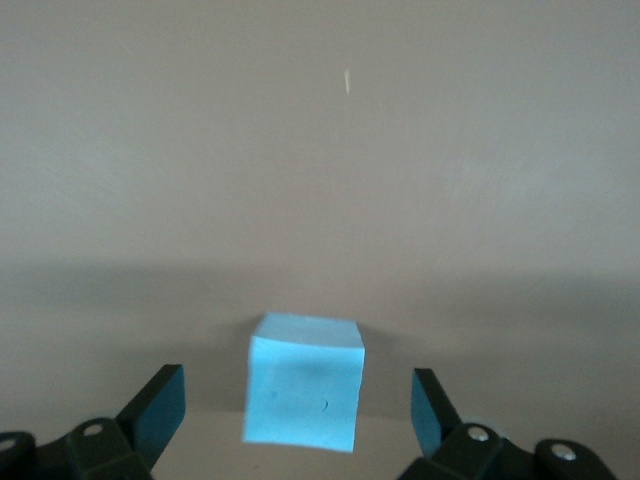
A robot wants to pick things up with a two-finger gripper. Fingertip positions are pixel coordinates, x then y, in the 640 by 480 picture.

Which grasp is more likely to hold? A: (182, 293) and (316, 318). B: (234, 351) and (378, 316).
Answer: B

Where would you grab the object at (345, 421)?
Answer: [[240, 364], [375, 379]]

